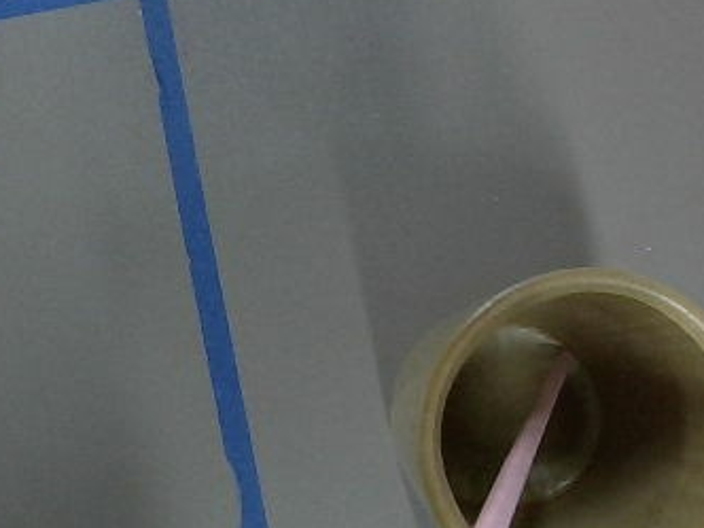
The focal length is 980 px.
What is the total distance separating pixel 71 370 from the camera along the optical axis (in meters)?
0.356

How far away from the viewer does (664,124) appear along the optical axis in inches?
14.45

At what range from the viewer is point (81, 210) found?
36.1 cm

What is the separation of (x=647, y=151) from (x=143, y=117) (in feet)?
0.621

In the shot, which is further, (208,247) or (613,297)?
(208,247)

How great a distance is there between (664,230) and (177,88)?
190 mm

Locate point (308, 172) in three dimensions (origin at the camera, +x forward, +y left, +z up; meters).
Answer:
(0.363, 0.016, 0.034)

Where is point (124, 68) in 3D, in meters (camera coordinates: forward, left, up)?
(0.366, 0.085, 0.073)

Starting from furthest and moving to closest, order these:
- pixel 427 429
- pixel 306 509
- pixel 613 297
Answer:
pixel 306 509, pixel 613 297, pixel 427 429

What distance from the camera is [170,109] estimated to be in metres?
0.365

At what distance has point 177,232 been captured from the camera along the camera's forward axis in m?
0.361

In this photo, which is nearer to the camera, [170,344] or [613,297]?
[613,297]

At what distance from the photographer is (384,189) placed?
0.363m

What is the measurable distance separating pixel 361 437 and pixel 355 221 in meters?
0.079

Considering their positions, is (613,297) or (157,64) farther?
(157,64)

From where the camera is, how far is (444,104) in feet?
1.202

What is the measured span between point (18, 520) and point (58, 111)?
148 millimetres

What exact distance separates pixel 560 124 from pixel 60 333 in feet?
0.655

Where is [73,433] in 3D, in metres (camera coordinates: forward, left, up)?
(0.354, 0.099, -0.060)

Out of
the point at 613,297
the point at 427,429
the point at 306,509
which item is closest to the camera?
the point at 427,429

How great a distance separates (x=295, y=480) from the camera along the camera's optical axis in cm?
35.4

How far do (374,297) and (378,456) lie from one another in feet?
0.188

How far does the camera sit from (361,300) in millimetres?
360
